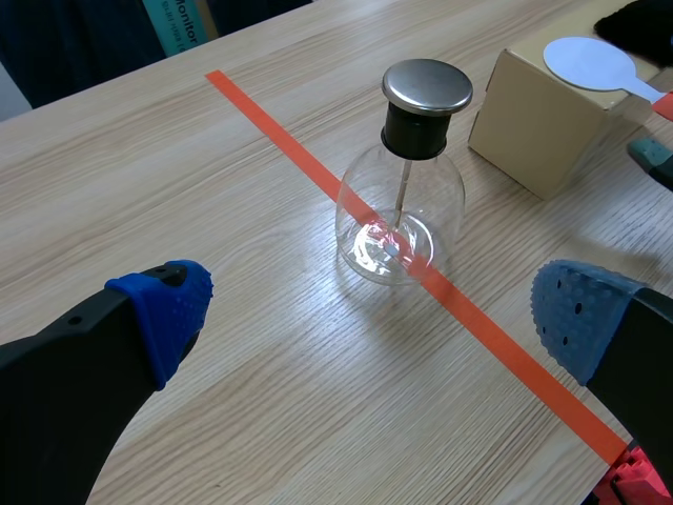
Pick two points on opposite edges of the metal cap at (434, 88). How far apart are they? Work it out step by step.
Physical span ≈ 4.8 cm
Edge pixels: (382, 80), (471, 94)
Apparent span = √((471 - 382)² + (94 - 80)²) = 90 px
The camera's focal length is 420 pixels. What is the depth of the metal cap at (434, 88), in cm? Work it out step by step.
Depth = focal length · physical span / apparent span = 420 · 4.8 / 90 = 22.4 cm
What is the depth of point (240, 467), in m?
0.259
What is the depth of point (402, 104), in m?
0.215
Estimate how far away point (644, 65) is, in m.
0.322
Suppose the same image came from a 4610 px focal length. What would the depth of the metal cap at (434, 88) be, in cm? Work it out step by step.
Depth = focal length · physical span / apparent span = 4610 · 4.8 / 90 = 245.9 cm
